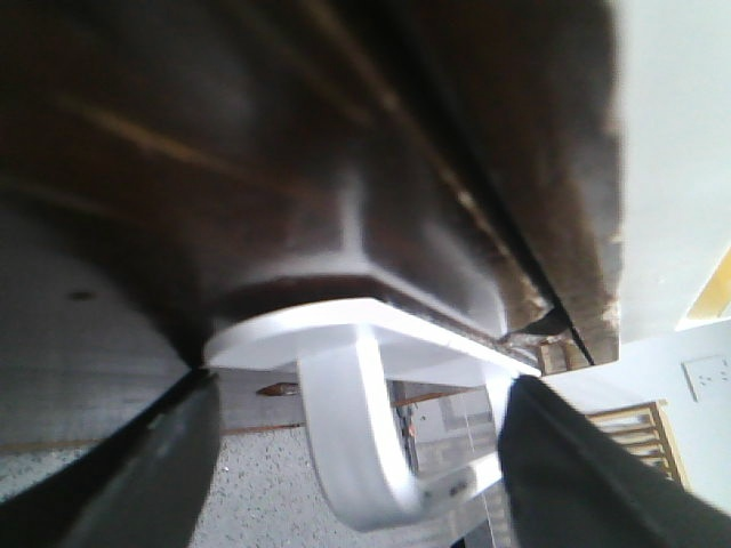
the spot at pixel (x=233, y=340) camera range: 0.08m
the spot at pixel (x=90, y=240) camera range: 0.06m
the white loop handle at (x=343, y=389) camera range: 0.10m
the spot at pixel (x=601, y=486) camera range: 0.08m
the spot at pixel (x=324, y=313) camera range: 0.08m
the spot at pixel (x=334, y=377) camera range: 0.10m
